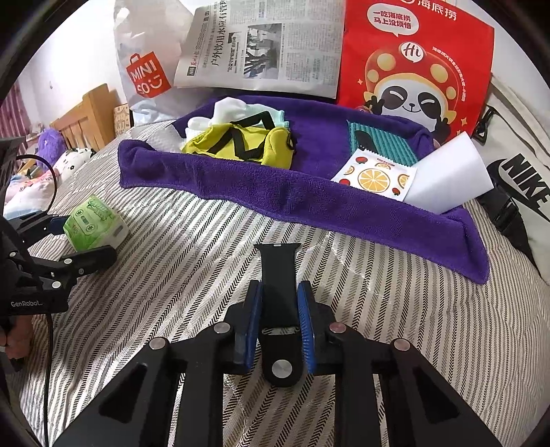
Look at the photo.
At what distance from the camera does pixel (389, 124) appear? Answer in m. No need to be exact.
0.24
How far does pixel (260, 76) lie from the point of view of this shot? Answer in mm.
273
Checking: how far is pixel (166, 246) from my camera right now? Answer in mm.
148
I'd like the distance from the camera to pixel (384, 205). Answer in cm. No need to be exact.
13
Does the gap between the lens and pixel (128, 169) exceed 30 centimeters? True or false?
False
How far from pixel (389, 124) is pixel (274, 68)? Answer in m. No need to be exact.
0.20
